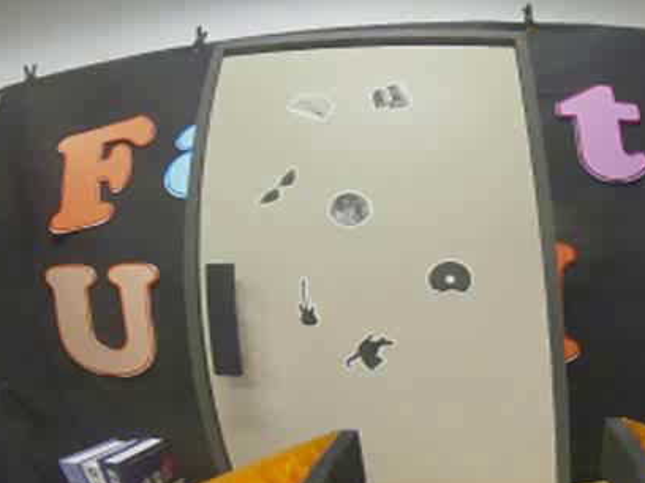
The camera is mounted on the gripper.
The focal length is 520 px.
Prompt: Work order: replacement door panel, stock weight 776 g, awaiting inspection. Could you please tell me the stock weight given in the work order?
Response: 776 g

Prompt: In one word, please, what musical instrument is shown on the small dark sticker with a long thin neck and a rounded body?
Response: Guitar

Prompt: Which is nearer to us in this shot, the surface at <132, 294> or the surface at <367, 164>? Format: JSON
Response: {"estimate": "surface at <367, 164>"}

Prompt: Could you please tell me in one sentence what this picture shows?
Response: A pale panel with a dark frame and several black-and-white stickers stands in front of a black wall with colourful cut-out letters.

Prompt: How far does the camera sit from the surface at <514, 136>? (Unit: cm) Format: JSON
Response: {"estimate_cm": 59.4}

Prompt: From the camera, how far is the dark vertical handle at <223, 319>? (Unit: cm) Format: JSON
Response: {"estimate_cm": 61.4}

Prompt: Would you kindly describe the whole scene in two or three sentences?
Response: A pale, door-like panel in a dark frame fills the middle of the view, with a dark vertical handle on its left side and several black-and-white stickers on its surface. Behind it is a black backdrop with large letters in orange, pink, blue and tan. Books can be seen at the lower left, and orange and dark gripper parts reach in from the bottom edge.

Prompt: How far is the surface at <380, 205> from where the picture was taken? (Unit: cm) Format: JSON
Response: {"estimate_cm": 61.4}

